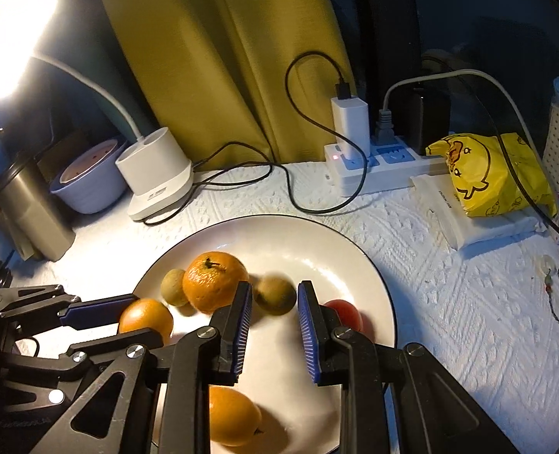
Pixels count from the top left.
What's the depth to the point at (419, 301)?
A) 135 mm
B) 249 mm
A)

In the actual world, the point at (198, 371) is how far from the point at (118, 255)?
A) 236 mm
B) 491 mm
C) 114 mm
A)

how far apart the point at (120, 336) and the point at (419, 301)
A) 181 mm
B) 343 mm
A)

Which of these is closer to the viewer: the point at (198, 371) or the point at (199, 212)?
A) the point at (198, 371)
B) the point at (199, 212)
A)

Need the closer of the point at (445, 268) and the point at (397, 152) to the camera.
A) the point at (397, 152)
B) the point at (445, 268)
B)

